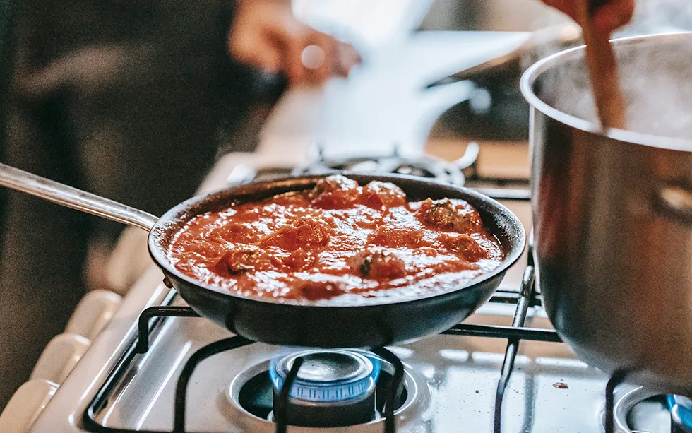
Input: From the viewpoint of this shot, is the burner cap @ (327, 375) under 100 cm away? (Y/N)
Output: Y
